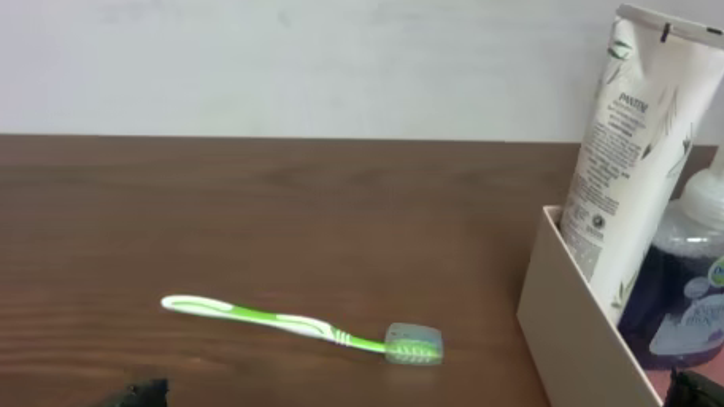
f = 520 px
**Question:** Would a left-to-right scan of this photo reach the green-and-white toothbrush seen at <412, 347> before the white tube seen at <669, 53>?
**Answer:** Yes

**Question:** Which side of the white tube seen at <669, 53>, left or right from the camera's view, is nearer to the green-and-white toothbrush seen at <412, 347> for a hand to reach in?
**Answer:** Left

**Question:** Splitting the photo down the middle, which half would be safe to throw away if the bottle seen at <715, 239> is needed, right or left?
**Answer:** Left

